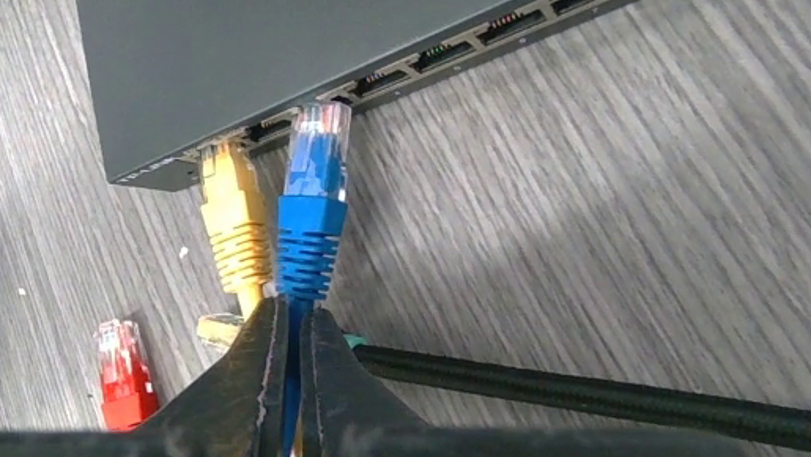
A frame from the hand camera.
estimated depth of the red plug at (126, 378) - 19 centimetres
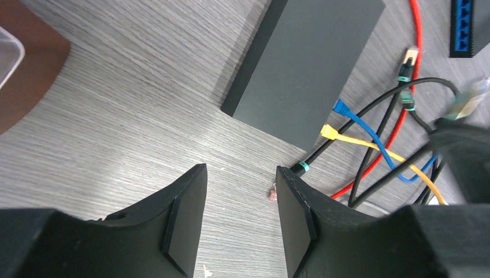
estimated depth of the yellow plug at (329, 132) - 27 centimetres
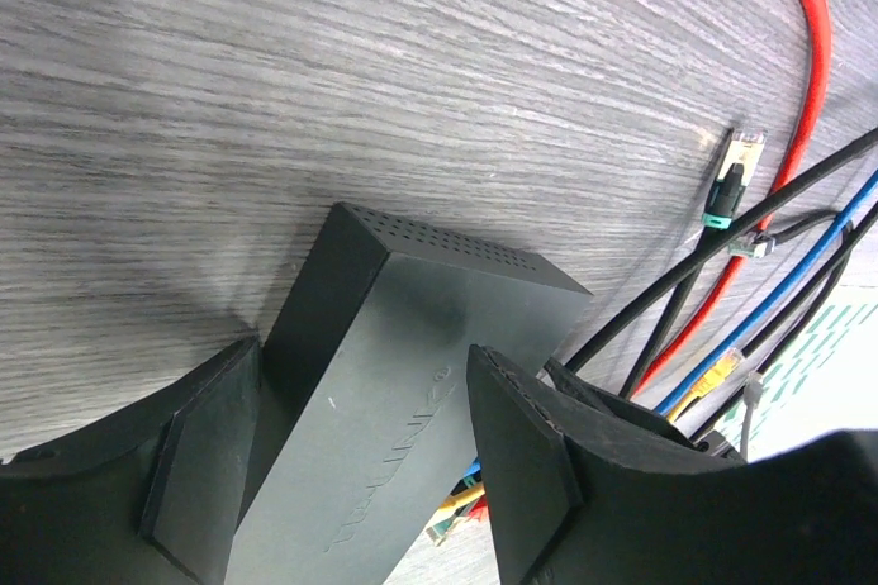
estimated depth of the yellow plug at (721, 370) - 42 centimetres
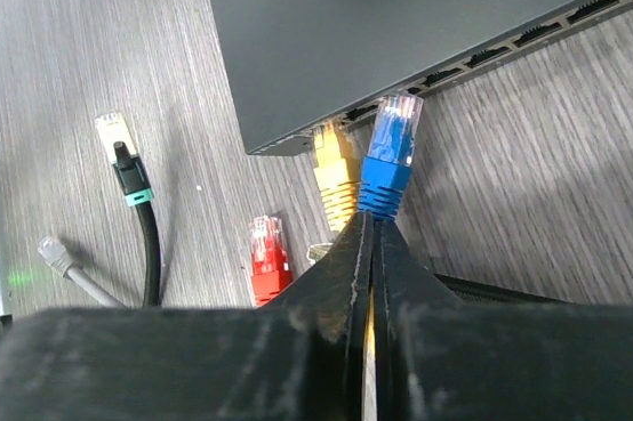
estimated depth of the red plug at (271, 268) - 19 centimetres
